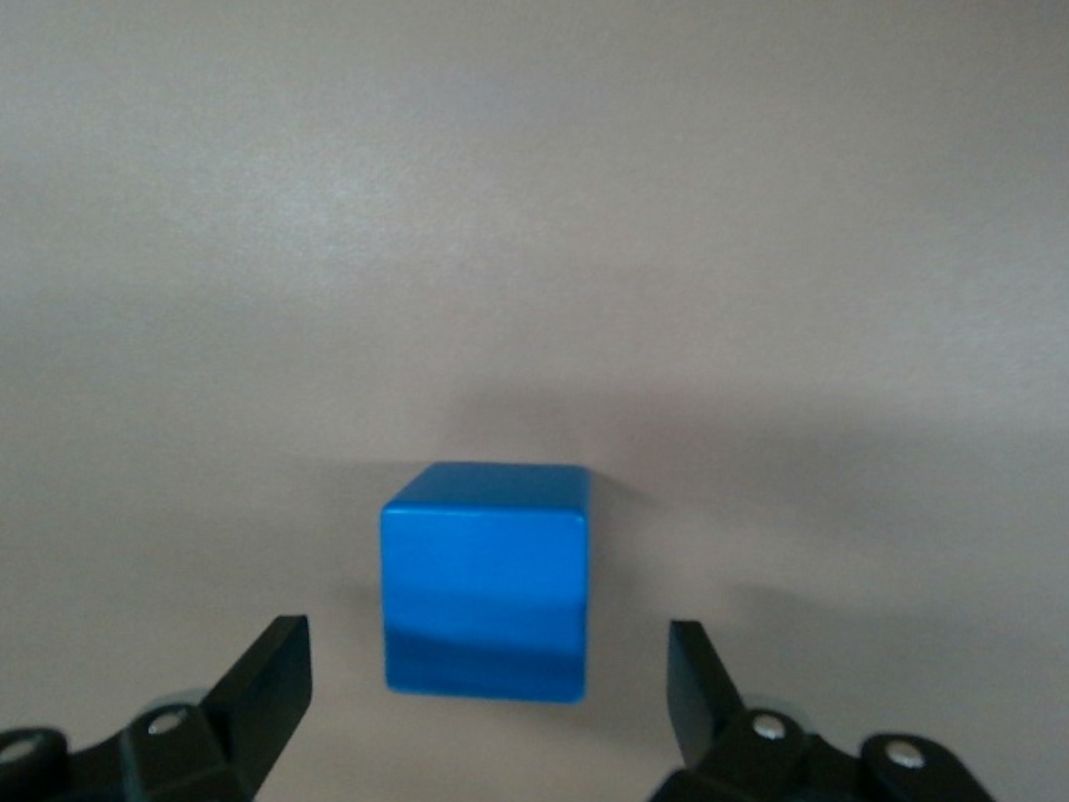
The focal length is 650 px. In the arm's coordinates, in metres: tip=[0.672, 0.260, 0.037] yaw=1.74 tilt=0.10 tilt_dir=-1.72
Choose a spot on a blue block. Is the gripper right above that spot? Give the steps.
Blue block: at (488, 578)
Going straight down, the gripper lands at: (496, 638)
Offset right in the picture ≈ 0.001 m
Offset up in the picture ≈ 0.021 m
Picture right, in the arm's axes = (cos(yaw), sin(yaw)) = (cos(1.74), sin(1.74)) = (-0.168, 0.986)
Picture up, in the arm's axes = (-sin(yaw), cos(yaw)) = (-0.986, -0.168)
Move = offset right · picture right + offset up · picture up = 0.001 · (-0.168, 0.986) + 0.021 · (-0.986, -0.168) = (-0.021, -0.003) m
Target = tip + move = (0.672, 0.260) + (-0.021, -0.003) = (0.651, 0.257) m
Length of the move = √((-0.021)² + (-0.003)²) = 0.021 m
Lined up (within 0.02 m)? 0.021 ≥ 0.02, so no
